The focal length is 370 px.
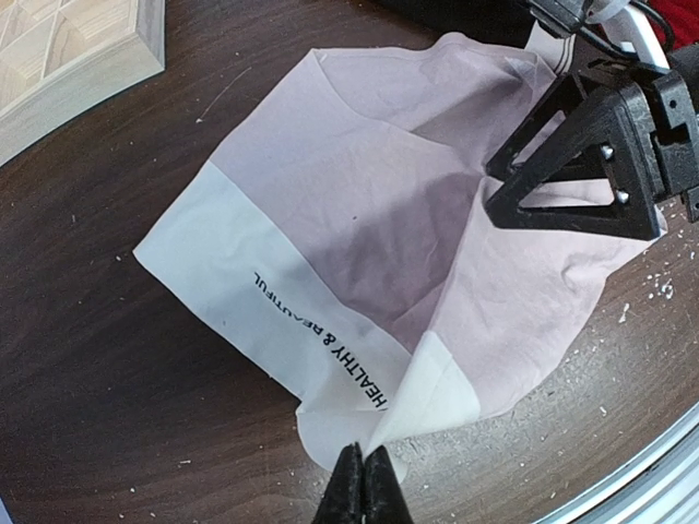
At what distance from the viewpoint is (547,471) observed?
0.190 meters

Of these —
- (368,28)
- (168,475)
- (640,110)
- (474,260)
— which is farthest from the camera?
(368,28)

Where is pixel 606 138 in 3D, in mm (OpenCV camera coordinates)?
(95, -51, 112)

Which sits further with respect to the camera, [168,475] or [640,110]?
[168,475]

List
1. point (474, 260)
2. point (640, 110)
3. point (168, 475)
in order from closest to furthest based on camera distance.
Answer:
point (640, 110), point (474, 260), point (168, 475)

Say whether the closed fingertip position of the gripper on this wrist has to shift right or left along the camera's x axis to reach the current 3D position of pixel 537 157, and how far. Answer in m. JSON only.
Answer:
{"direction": "right", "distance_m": 0.074}

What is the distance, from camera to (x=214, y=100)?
219 millimetres

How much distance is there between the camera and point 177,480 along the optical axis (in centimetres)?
19.2

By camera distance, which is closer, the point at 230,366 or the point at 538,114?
the point at 538,114

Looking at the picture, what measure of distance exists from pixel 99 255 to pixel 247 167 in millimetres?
122

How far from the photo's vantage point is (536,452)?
0.192 metres

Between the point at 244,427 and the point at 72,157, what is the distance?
240 mm

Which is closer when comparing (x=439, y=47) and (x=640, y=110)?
(x=640, y=110)

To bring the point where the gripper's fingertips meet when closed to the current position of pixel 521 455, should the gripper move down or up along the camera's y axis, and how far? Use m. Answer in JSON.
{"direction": "down", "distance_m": 0.061}

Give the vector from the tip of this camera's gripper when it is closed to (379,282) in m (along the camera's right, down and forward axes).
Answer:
(0.010, -0.047, 0.109)

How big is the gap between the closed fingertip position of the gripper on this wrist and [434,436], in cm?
11.7

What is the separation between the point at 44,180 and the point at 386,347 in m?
0.295

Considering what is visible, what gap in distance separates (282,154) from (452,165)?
103 mm

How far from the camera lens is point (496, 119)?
0.212m

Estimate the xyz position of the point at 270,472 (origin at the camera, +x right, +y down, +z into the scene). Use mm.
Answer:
(-53, 119, 193)

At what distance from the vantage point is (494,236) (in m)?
0.176

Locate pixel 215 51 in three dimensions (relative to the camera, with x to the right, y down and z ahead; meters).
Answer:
(-0.107, -0.163, 0.224)

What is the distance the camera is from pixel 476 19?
0.672 ft

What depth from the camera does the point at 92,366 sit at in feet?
0.656

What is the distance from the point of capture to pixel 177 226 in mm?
199

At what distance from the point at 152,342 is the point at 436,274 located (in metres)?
0.178

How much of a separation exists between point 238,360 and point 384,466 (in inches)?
5.65
